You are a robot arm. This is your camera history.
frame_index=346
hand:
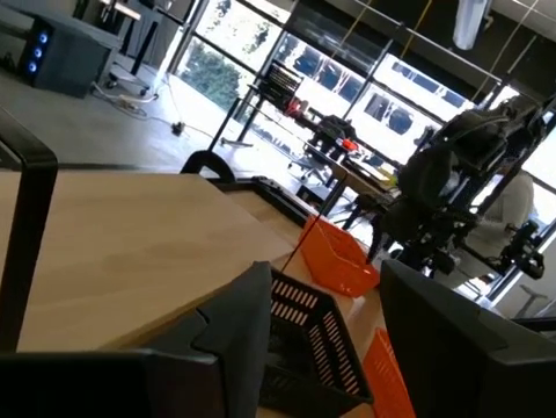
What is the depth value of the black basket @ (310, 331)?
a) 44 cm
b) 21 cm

a) 44 cm

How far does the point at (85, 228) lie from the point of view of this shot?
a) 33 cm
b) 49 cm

a) 33 cm

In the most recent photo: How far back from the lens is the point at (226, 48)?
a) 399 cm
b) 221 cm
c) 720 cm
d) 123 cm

a) 399 cm

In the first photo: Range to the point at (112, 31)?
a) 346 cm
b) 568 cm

a) 346 cm

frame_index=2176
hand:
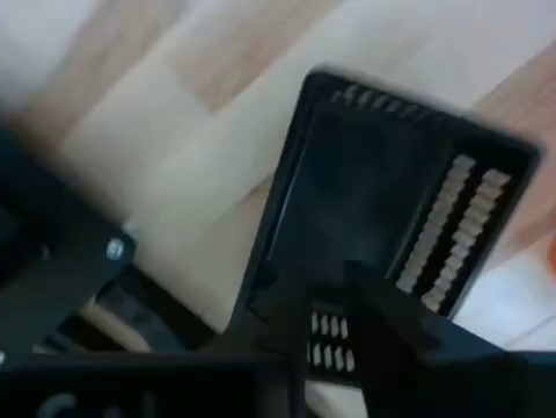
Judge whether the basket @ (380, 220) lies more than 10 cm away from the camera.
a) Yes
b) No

a) Yes

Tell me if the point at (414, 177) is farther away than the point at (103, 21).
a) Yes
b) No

a) Yes

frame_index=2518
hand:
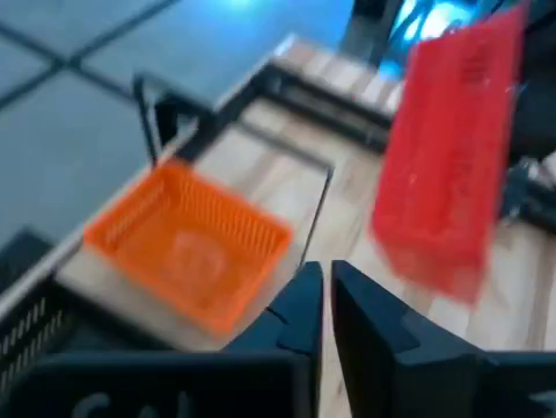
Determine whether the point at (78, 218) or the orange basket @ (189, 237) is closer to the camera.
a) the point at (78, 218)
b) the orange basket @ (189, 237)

b) the orange basket @ (189, 237)

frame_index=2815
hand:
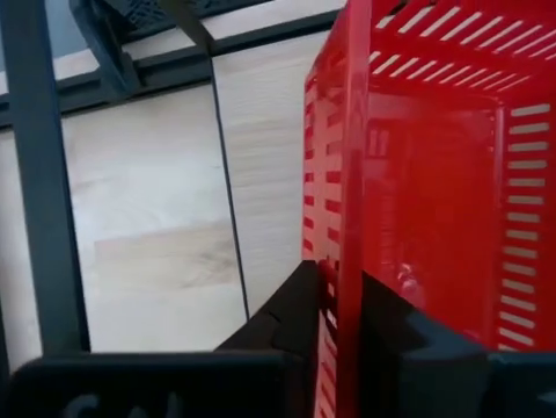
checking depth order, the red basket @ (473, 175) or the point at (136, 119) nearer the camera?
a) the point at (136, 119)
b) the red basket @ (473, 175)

b) the red basket @ (473, 175)

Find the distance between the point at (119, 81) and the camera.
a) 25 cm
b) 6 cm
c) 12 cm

a) 25 cm

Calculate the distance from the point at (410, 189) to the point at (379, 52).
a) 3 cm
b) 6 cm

b) 6 cm

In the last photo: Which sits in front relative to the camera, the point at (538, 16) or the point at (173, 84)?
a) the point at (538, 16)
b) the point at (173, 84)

a) the point at (538, 16)

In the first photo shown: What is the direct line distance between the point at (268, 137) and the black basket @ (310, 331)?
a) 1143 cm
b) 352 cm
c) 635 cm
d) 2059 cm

b) 352 cm

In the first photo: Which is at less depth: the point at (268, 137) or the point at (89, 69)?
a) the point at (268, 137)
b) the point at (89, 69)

b) the point at (89, 69)

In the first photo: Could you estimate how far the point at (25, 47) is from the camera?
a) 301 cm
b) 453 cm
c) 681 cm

a) 301 cm

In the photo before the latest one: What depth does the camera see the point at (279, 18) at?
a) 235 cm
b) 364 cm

a) 235 cm

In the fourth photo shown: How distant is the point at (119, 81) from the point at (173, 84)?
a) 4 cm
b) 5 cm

a) 4 cm

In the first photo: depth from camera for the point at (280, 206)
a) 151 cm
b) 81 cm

b) 81 cm

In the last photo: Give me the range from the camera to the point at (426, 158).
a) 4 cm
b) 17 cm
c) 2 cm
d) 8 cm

b) 17 cm

